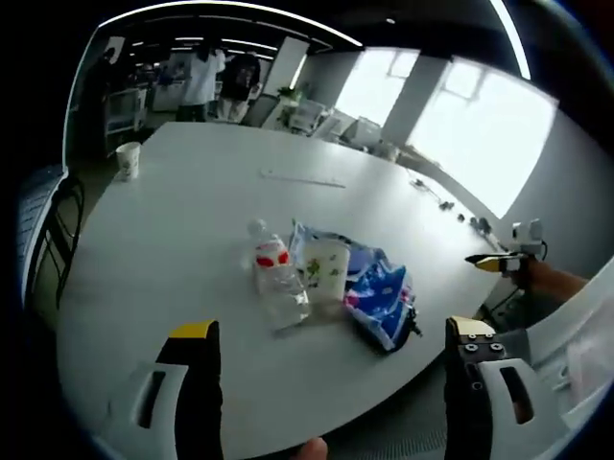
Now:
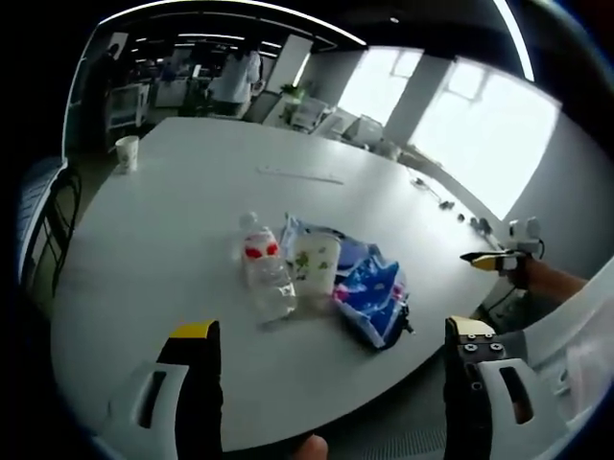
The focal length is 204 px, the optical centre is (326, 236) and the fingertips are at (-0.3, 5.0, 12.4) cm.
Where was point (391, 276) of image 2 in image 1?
[399, 280]
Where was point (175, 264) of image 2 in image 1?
[183, 274]
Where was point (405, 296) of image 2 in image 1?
[411, 299]
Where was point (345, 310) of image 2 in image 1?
[357, 315]
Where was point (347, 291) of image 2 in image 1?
[357, 296]
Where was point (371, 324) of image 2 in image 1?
[382, 328]
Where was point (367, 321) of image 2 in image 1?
[378, 325]
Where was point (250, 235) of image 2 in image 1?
[261, 244]
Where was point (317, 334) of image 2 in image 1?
[328, 339]
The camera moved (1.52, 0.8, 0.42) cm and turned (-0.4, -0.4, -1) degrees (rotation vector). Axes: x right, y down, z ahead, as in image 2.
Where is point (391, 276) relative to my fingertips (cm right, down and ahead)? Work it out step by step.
Same point in image 1: (399, 280)
Lens distortion: small
With the camera's turn undone = (399, 280) rotated by (0.4, 0.4, 1) degrees = (400, 280)
Disparity in x = 400 − 391 = 9 px, too small to triangulate
Estimated depth ≈ 31.5 cm
Right of the camera ≈ 10.6 cm
Down from the camera ≈ 6.5 cm
From the fingertips = (right, down, depth) − fingertips = (10.6, 6.5, 31.5) − (-0.3, 5.0, 12.4) = (10.9, 1.5, 19.1) cm
Between the fingers? no
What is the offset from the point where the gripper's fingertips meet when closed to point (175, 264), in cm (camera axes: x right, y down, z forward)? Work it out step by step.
Same point in image 1: (183, 274)
Lens distortion: too large to triangulate
Estimated depth ≈ 23.4 cm
Right of the camera ≈ -22.0 cm
Down from the camera ≈ 4.1 cm
From the fingertips = (right, down, depth) − fingertips = (-22.0, 4.1, 23.4) − (-0.3, 5.0, 12.4) = (-21.7, -0.9, 11.0) cm
Between the fingers? no
